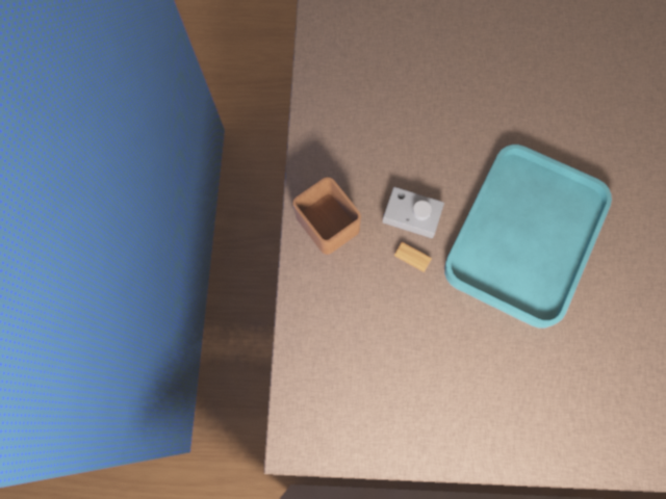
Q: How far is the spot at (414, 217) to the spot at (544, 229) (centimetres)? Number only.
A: 22.7
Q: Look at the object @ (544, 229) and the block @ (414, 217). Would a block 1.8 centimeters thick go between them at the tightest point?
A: yes
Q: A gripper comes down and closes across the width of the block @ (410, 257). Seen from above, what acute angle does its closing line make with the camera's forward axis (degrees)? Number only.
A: 31
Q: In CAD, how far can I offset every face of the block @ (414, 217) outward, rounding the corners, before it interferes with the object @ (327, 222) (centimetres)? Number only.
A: 4.1
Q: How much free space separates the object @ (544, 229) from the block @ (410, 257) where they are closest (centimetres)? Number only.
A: 2.4
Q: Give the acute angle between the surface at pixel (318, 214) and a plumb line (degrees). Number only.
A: 90
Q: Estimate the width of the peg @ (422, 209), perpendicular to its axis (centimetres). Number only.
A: 3.0
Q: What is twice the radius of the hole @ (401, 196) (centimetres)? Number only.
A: 1.4
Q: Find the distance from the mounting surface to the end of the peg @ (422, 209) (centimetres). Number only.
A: 1.4
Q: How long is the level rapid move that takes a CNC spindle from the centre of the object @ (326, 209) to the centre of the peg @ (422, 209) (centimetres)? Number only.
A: 16.0
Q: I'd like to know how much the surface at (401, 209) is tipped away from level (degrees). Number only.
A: 0
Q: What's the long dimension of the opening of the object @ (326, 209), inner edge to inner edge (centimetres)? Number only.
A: 8.7
